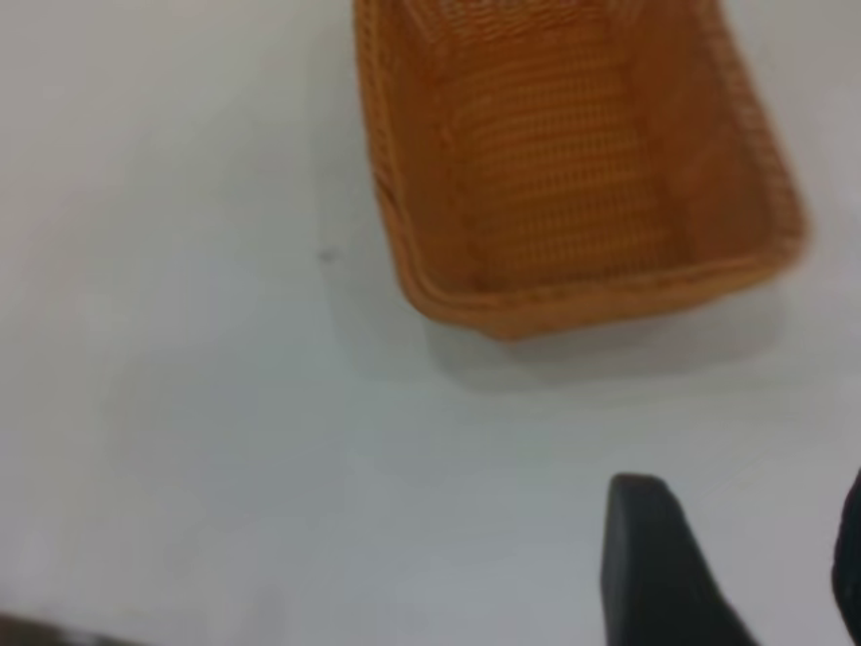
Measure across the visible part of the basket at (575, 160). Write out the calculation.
Actual span: about 19.3 cm
Edge pixels: (375, 178), (766, 122)
Apparent span = sqrt((766 - 375)^2 + (178 - 122)^2) = 395 px
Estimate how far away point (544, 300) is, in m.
0.375
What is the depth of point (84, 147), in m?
0.588
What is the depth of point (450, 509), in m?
0.436
